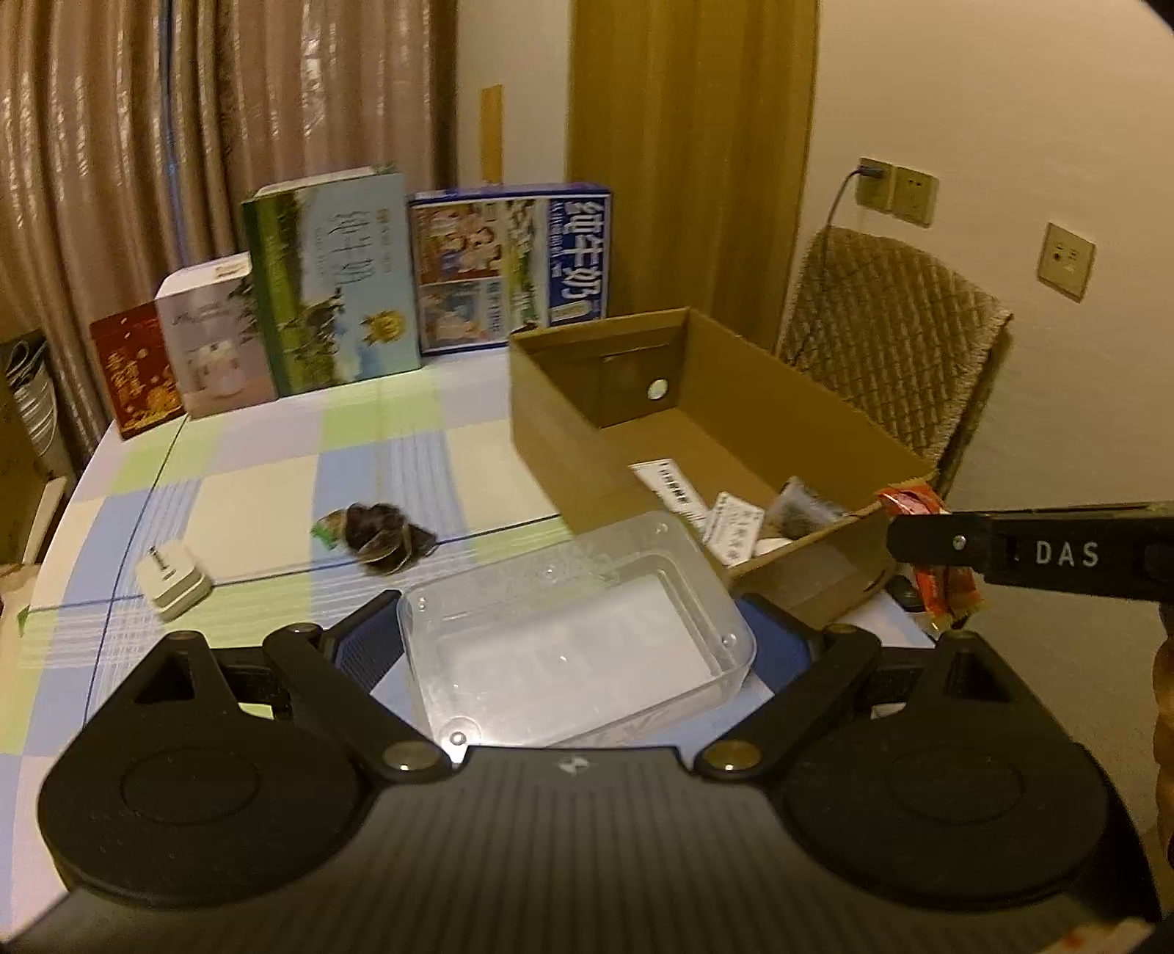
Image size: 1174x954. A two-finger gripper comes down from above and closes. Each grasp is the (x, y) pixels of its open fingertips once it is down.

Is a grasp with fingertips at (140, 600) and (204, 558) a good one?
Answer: Yes

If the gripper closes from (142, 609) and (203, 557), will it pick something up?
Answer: Yes

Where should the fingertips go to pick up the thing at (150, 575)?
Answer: [[136, 605], [204, 553]]

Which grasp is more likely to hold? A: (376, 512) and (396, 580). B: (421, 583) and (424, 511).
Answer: A

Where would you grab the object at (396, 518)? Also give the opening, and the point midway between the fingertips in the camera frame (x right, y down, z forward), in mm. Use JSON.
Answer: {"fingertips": [[340, 536], [422, 558]], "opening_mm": 84, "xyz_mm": [-167, 71, 451]}

